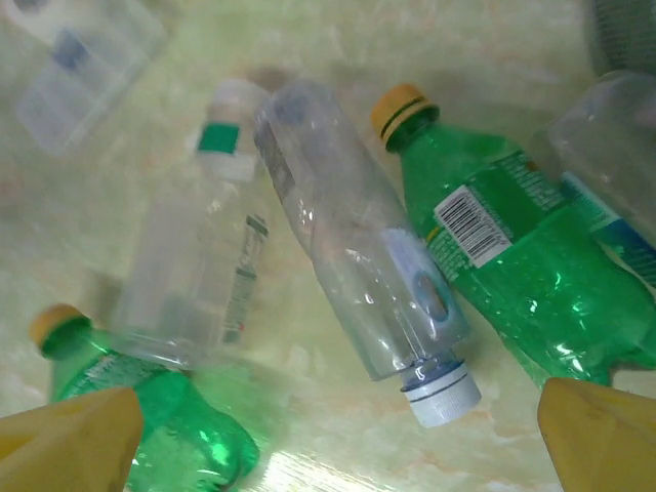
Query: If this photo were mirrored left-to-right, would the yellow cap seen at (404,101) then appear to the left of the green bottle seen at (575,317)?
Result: No.
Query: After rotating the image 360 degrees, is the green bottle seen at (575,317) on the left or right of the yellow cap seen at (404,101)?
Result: Right.
